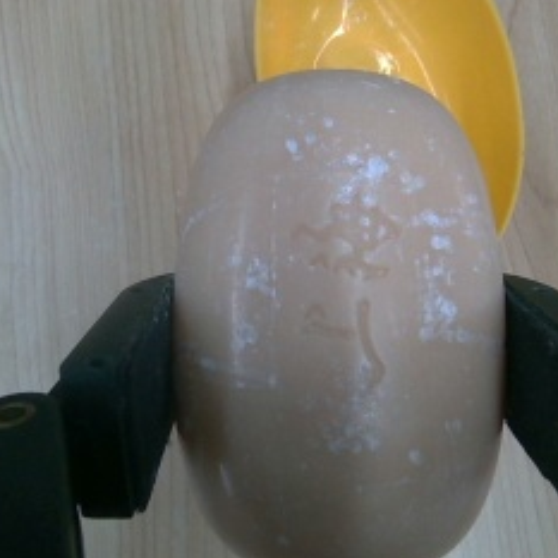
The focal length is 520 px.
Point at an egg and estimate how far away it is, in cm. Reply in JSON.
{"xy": [338, 276], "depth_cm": 7.2}
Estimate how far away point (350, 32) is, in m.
0.190
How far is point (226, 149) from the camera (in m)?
0.081
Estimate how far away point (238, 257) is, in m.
0.075
